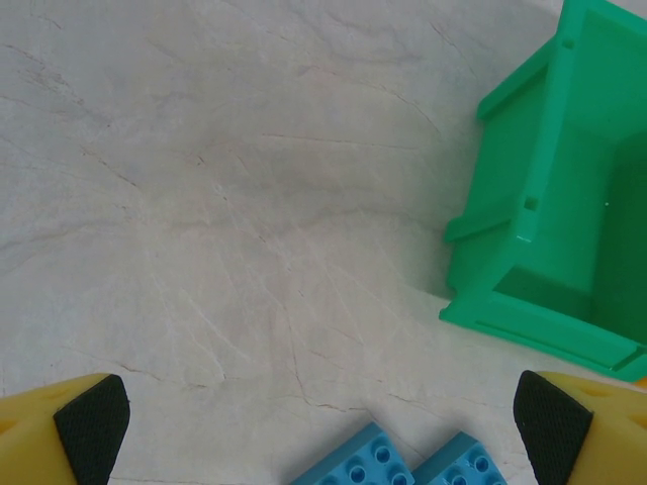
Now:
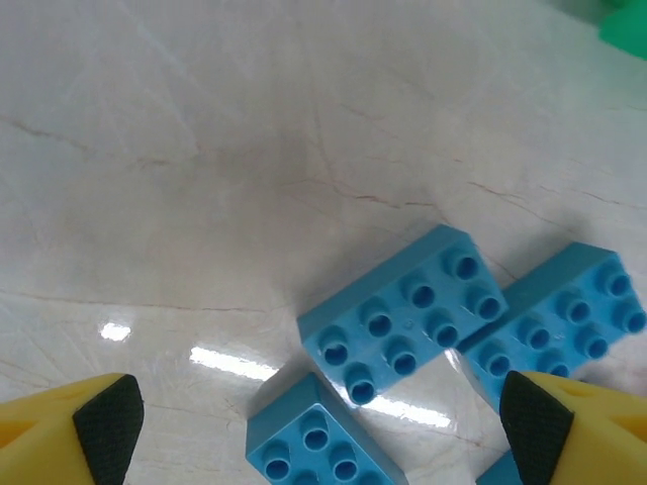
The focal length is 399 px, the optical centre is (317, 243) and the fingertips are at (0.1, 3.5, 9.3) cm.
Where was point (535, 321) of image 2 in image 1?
out of view
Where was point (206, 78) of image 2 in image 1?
[232, 337]
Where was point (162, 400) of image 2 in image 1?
out of view
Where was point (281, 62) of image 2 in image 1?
[275, 328]
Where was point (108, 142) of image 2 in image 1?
[172, 375]
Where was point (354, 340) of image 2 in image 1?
out of view
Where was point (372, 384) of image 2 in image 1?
out of view
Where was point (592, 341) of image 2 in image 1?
out of view
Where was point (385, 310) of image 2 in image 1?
[336, 484]
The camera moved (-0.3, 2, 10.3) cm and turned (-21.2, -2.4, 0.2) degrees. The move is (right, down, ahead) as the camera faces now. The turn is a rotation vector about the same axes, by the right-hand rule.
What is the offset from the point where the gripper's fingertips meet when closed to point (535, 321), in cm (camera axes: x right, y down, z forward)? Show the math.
Match in image 1: out of view, so can't triangulate
Depth by eye ~ 13.2 cm
Right of the camera = (x - centre x) * depth / focal length = (535 - 317) * 13.2 / 399 = 7.2 cm
Down from the camera = (y - centre y) * depth / focal length = (321 - 243) * 13.2 / 399 = 2.6 cm
Offset = (right, down, depth) - fingertips = (7.2, 2.6, 13.2) - (0.1, 3.5, 9.3) = (7.1, -0.9, 3.9) cm
Between the fingers? no
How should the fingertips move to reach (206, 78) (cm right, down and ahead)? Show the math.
Match in image 1: (232, 337)
Lens distortion: small
Corrected for the turn = (232, 337) rotated by (21.2, 2.4, -0.2) degrees = (251, 187)
Parallax in y = 187 - 78 = 109 px
Pixels from centre = 187 - 243 = -56 px
Depth = (focal length * move down - pixels from centre * move ahead) / parallax = (399 * 2 - (-56) * 10.3) / 109 = (798 - (-576.8)) / 109 = 1374.8 / 109 = 12.6 cm
Right of the camera = (x - centre x) * depth / focal length = (206 - 317) * 12.6 / 399 = -3.5 cm
Down from the camera = (y - centre y) * depth / focal length = (78 - 243) * 12.6 / 399 = -5.2 cm
Offset = (right, down, depth) - fingertips = (-3.5, -5.2, 12.6) - (0.1, 3.5, 9.3) = (-3.6, -8.7, 3.3) cm
Between the fingers? no
